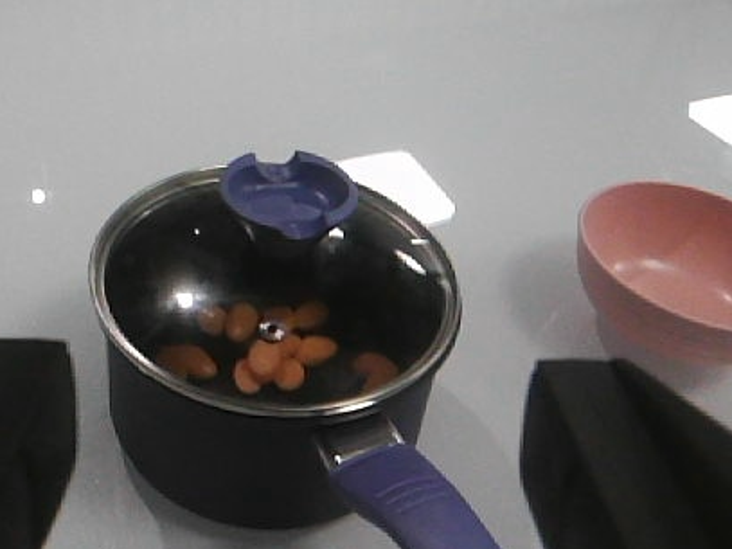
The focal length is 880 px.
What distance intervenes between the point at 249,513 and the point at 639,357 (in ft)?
0.821

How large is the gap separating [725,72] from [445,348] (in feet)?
1.931

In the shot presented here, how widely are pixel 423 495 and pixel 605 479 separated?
237 mm

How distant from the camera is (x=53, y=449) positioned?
97 mm

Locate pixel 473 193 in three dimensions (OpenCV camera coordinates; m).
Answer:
(0.076, -0.058, 0.630)

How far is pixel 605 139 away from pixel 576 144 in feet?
0.091

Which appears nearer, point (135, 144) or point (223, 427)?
point (223, 427)

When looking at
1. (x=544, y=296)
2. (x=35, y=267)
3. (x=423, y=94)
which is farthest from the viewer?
(x=423, y=94)

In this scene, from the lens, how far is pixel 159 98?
67.4 centimetres

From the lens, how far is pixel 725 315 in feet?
1.775

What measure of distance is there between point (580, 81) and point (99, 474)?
1.823 feet

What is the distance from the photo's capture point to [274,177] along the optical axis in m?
0.390

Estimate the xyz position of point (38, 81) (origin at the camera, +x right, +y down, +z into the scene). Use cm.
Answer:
(-25.6, -15.0, 66.8)

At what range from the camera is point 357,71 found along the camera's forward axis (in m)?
0.749

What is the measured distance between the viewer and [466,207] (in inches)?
24.20

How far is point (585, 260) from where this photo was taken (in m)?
0.501

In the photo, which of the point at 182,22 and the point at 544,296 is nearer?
the point at 544,296

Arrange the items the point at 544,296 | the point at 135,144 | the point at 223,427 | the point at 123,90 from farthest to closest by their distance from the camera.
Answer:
1. the point at 123,90
2. the point at 135,144
3. the point at 544,296
4. the point at 223,427

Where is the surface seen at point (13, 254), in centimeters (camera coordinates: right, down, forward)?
(-21.0, -1.1, 51.5)

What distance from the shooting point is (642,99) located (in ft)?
2.551

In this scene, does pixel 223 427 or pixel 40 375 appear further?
pixel 223 427

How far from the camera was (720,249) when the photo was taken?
0.560 meters

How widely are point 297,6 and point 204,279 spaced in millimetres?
446
